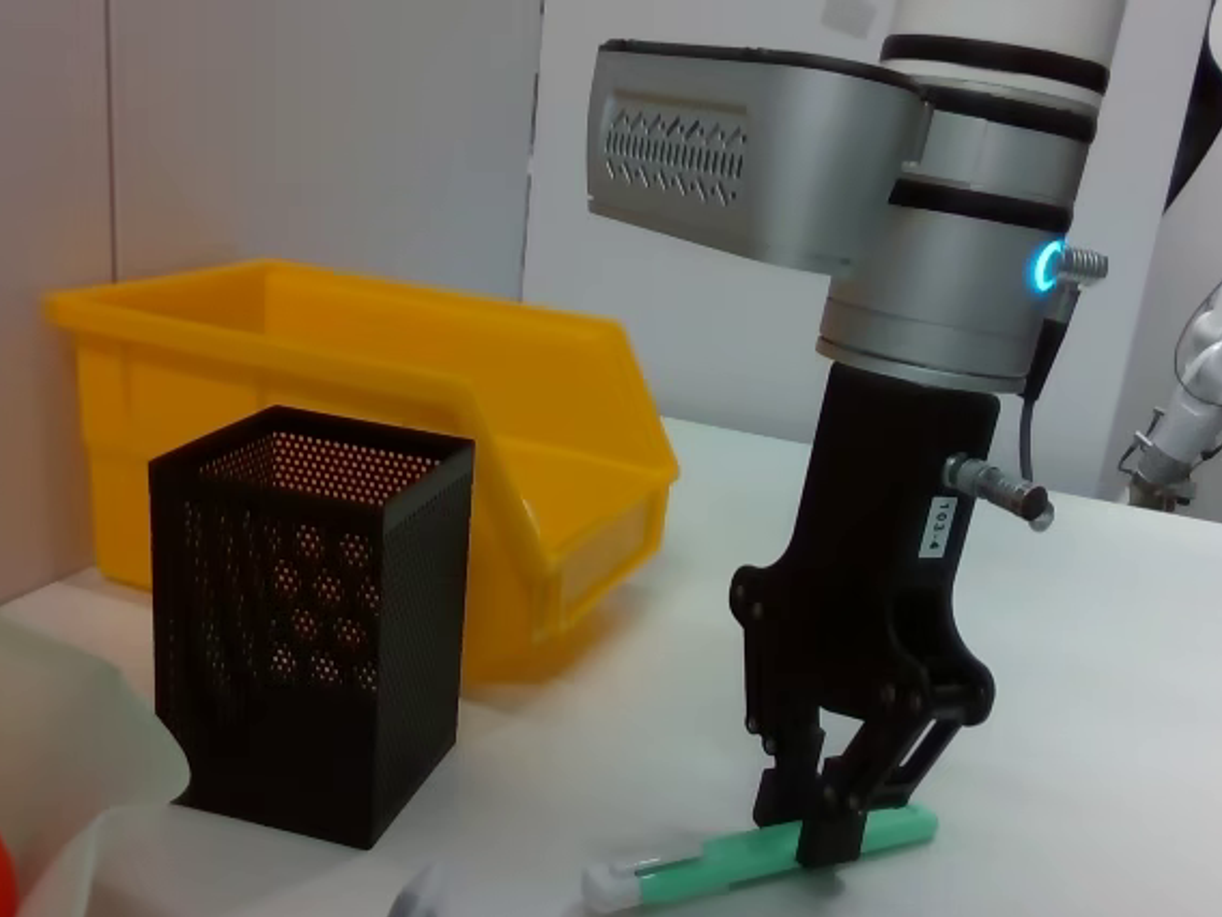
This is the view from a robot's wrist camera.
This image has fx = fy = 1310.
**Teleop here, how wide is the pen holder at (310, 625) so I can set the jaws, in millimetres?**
97

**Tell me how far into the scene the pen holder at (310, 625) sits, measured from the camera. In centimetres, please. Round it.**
37

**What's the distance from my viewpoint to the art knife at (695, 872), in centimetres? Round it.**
37

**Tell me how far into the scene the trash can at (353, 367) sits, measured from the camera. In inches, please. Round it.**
18

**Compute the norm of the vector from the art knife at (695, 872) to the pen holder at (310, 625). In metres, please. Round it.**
0.13

